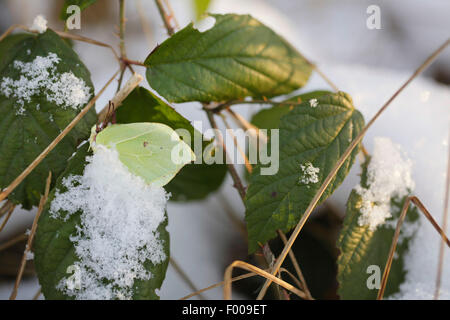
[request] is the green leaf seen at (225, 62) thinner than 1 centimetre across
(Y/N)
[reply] N.
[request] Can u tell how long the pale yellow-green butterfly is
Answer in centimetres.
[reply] 3.4 centimetres.
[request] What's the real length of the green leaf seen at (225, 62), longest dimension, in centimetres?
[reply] 5.7 centimetres.
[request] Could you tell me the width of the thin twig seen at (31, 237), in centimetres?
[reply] 0.2 centimetres.
